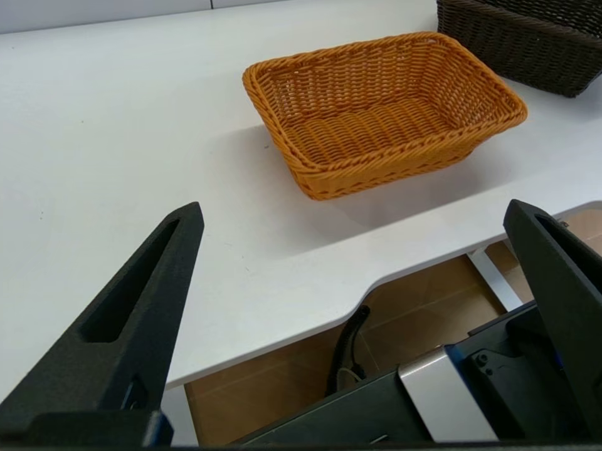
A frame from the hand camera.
From the look of it, the spot at pixel (372, 329) is 106.8 centimetres from the camera.
From the camera's viewpoint, the closer of the spot at pixel (96, 45) and the spot at pixel (130, 302) is the spot at pixel (130, 302).
Between the spot at pixel (490, 157) and the spot at pixel (244, 227), the one that lies farther from the camera is the spot at pixel (490, 157).
The distance from the camera to the spot at pixel (327, 210) is 46.3 centimetres.
The range from the camera to the spot at pixel (520, 127) is 57.3 centimetres.
